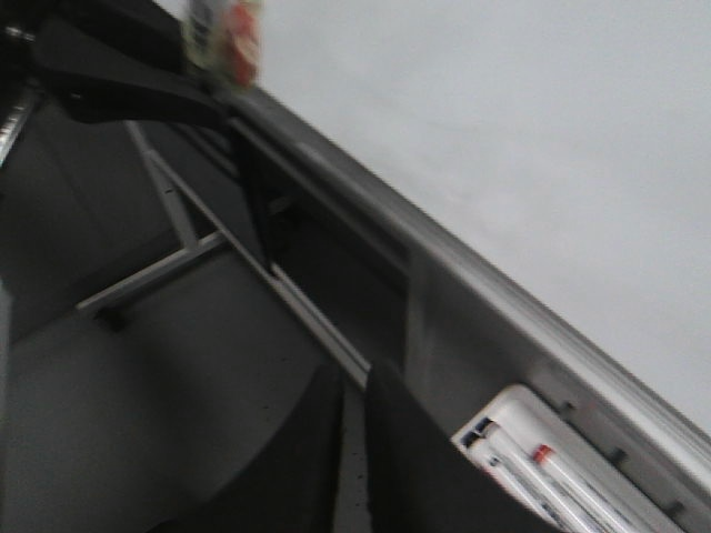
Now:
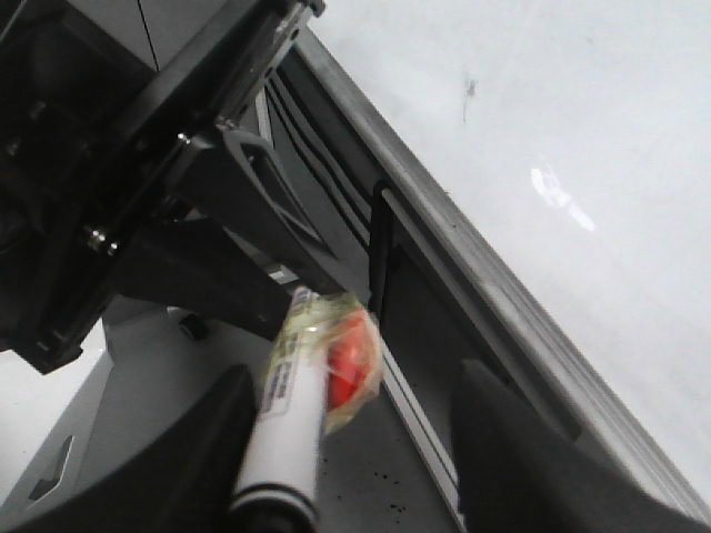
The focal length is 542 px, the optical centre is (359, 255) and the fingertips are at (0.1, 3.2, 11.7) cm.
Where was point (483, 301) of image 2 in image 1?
[298, 157]
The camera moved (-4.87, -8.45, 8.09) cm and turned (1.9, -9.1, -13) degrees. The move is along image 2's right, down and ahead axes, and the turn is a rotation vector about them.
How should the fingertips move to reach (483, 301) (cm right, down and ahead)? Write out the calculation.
Same point in image 1: (298, 157)
Lens distortion: small
With the camera's turn undone = (298, 157) rotated by (-1.9, 9.1, 13) degrees = (405, 174)
Parallax in y = 174 − 301 = -127 px
Pixels from centre = 174 − 255 = -81 px
Depth = (focal length × move down − pixels from centre × move ahead) / parallax = (542 × (-8.45) − (-81) × 8.09) / (-127) = (-4579.9 − (-655.29)) / (-127) = -3924.61 / (-127) = 30.9 cm
Right of the camera = (x − centre x) × depth / focal length = (483 − 359) × 30.9 / 542 = 7.1 cm
Down from the camera = (y − centre y) × depth / focal length = (301 − 255) × 30.9 / 542 = 2.6 cm
Offset = (right, down, depth) − fingertips = (7.1, 2.6, 30.9) − (0.1, 3.2, 11.7) = (7.0, -0.6, 19.2) cm
Between the fingers? no
